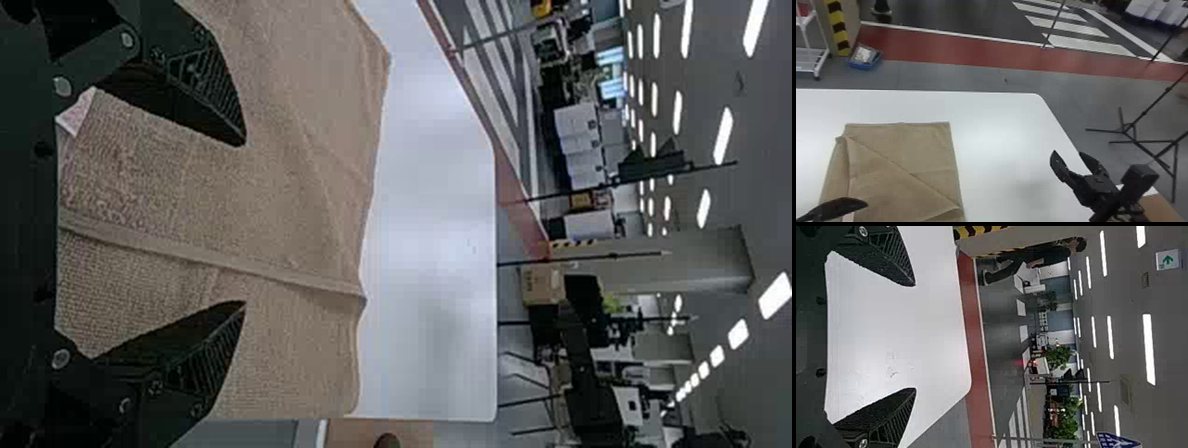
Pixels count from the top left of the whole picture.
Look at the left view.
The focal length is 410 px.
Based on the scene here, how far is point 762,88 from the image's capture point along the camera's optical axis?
13.769 feet

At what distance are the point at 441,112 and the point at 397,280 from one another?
32.9 cm

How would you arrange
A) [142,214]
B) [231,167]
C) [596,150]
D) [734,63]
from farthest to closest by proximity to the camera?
[596,150] → [734,63] → [231,167] → [142,214]

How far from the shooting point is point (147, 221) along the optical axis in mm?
220

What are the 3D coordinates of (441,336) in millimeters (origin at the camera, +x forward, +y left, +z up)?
(567, -64, -161)

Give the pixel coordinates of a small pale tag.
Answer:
(76, 112)

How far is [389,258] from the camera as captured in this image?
1.533ft

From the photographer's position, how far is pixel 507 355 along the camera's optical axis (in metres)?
3.729

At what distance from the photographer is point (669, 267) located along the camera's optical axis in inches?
209.56

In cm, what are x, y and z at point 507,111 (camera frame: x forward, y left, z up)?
(519.6, -142.6, 143.3)

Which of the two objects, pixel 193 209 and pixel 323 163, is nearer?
pixel 193 209

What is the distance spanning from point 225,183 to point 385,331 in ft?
0.811

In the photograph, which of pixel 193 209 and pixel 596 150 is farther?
pixel 596 150

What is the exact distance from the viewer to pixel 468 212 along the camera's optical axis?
741 millimetres

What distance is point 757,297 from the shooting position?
4.679m

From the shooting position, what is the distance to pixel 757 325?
4.725m

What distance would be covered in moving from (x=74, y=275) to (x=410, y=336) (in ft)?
1.183

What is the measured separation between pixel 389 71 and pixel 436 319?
337 mm
